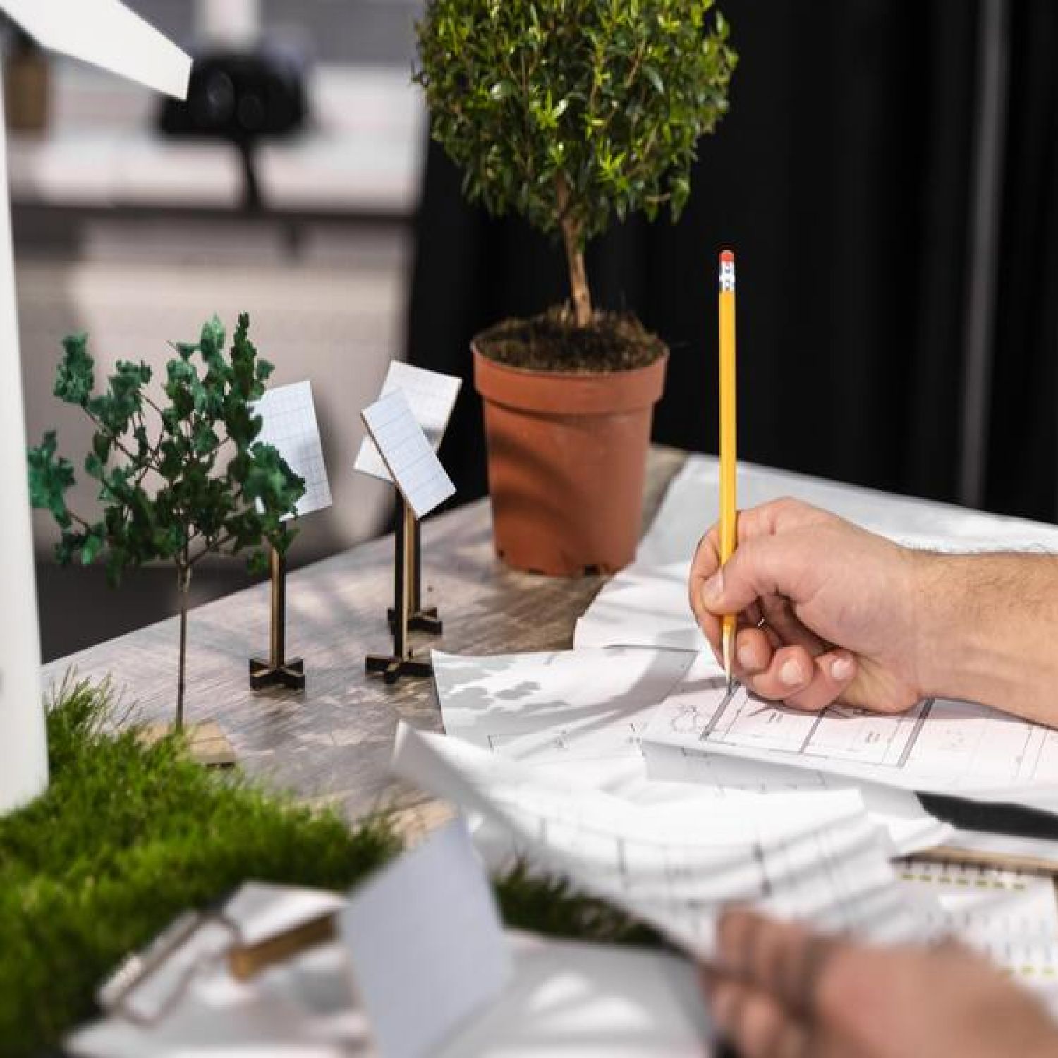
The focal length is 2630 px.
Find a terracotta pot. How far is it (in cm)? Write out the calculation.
Location: (567, 463)
Edges: (565, 374), (567, 575)
Span in pixels = √((567 - 565)² + (575 - 374)²) = 201 px
True span ≈ 10.0 cm
Depth = focal length · true span / span in pixels = 2630 · 10.0 / 201 = 130.8 cm
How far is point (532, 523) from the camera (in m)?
1.32
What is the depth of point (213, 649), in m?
1.21
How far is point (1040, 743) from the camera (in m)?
1.12
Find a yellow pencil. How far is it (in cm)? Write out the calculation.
Location: (727, 440)
Edges: (727, 250), (730, 688)
Span in pixels = √((730 - 727)² + (688 - 250)²) = 438 px
True span ≈ 18.8 cm
Depth = focal length · true span / span in pixels = 2630 · 18.8 / 438 = 112.9 cm
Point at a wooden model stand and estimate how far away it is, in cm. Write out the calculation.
Location: (403, 606)
Edges: (395, 683), (408, 503)
Span in pixels = √((408 - 395)² + (683 - 503)²) = 180 px
True span ≈ 8.2 cm
Depth = focal length · true span / span in pixels = 2630 · 8.2 / 180 = 119.8 cm
